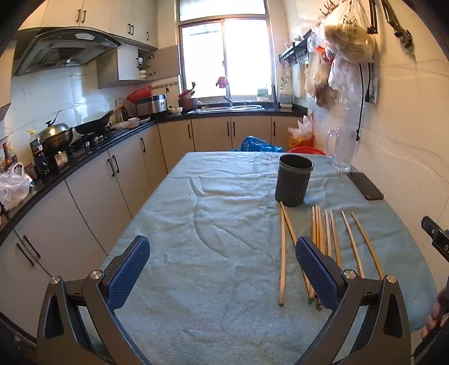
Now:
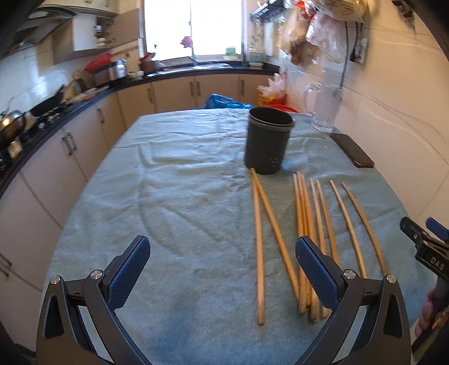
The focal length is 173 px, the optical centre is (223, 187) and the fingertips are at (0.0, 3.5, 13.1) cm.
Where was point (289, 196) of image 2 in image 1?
[307, 222]
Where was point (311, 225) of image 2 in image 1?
[322, 243]
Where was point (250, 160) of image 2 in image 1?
[279, 195]
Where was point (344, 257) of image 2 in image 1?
[347, 266]
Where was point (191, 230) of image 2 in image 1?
[235, 241]
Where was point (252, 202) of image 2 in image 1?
[280, 225]
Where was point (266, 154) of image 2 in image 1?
[291, 191]
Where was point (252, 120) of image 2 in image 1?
[281, 165]
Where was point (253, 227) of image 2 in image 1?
[280, 241]
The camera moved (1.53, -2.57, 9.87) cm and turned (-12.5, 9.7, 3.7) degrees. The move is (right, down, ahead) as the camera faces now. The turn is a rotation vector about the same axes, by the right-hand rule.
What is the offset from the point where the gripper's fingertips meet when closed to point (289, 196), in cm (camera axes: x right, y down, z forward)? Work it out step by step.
Same point in image 1: (307, 222)
Lens distortion: too large to triangulate
Depth ~ 26.5 cm
Right of the camera ~ 10.7 cm
Down from the camera ~ 1.6 cm
From the fingertips = (right, down, depth) - fingertips = (10.7, 1.6, 26.5) - (0.0, 3.5, 13.1) = (10.7, -1.9, 13.4) cm
Between the fingers? no
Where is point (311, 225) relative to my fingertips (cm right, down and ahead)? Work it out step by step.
Same point in image 1: (322, 243)
Lens distortion: too large to triangulate
Depth ~ 21.6 cm
Right of the camera ~ 12.5 cm
Down from the camera ~ 5.4 cm
From the fingertips = (right, down, depth) - fingertips = (12.5, 5.4, 21.6) - (0.0, 3.5, 13.1) = (12.5, 1.9, 8.5) cm
Between the fingers? no
